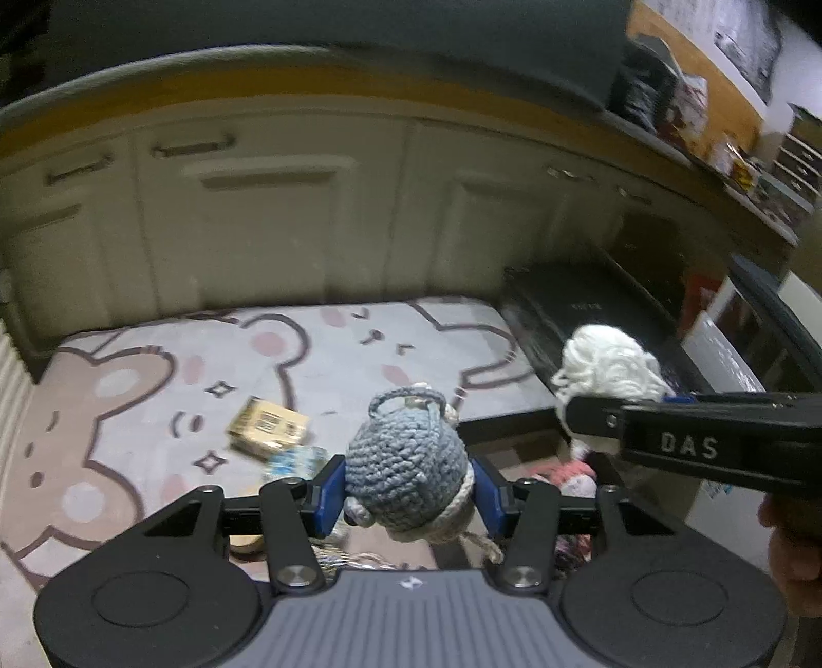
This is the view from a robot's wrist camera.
If the picture were gradually cropped from its left side, which of the small gold packet @ (263, 427) or the yarn ball @ (406, 460) would survive longer?
1) the small gold packet
2) the yarn ball
2
Looking at a see-through print of this image from the printed side, is the yarn ball @ (406, 460) to the right or left of the small gold packet @ (263, 427)?
1) right
2) left
1
